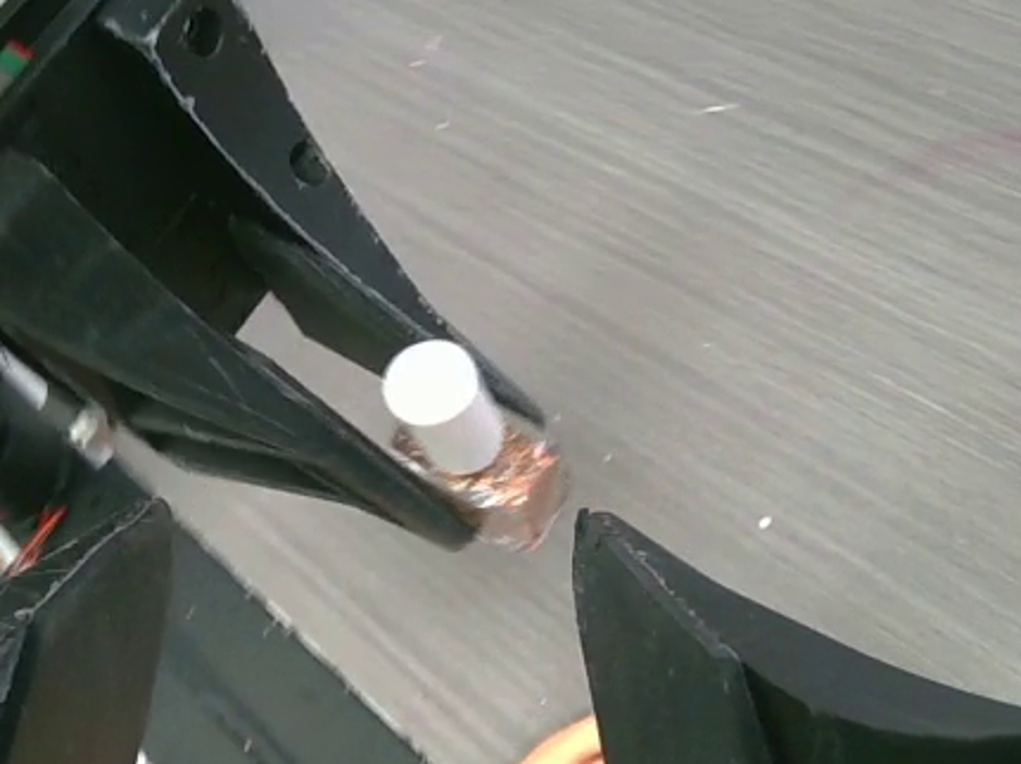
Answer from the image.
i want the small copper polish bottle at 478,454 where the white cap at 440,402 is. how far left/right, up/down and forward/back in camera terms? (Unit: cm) left by 0.8, up by 0.9, back by 1.6
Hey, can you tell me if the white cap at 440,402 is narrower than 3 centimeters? Yes
